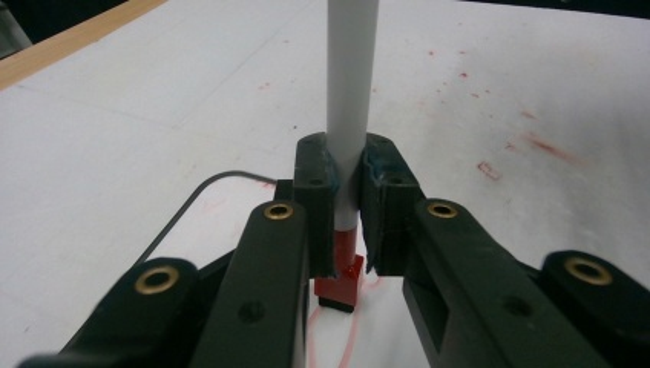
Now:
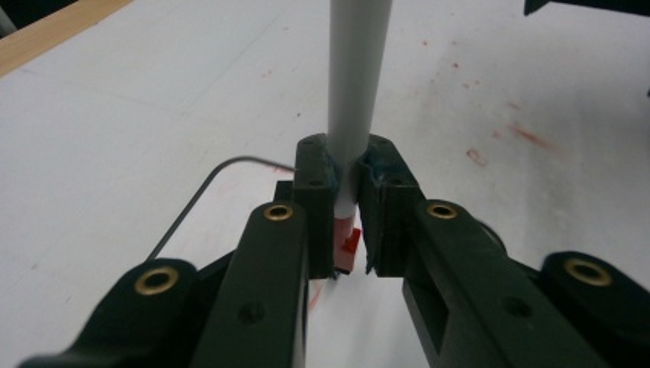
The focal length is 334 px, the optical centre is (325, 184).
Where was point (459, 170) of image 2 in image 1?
[469, 185]
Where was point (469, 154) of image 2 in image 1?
[481, 167]
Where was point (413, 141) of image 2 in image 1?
[418, 154]
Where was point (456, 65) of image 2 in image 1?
[464, 74]
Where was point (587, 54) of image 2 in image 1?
[608, 61]
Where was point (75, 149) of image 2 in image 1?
[60, 164]
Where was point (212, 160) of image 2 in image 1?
[200, 175]
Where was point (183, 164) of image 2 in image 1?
[169, 180]
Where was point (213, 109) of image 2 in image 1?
[206, 122]
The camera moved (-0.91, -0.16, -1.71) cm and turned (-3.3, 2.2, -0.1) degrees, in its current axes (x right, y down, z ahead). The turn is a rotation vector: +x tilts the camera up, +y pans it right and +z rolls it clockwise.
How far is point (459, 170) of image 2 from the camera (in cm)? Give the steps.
Same point in image 1: (469, 185)
Lens distortion: small
Without the rotation = (469, 185) rotated by (3.3, -2.2, 0.1) degrees = (454, 166)
Disparity in x = 454 - 459 = -5 px, too small to triangulate
Depth by eye ~ 19.9 cm
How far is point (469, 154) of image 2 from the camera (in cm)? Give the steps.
Same point in image 1: (481, 167)
Lens distortion: small
Without the rotation = (481, 167) rotated by (3.3, -2.2, 0.1) degrees = (466, 148)
Disparity in y = 148 - 154 = -6 px, too small to triangulate
Depth by eye ~ 20.9 cm
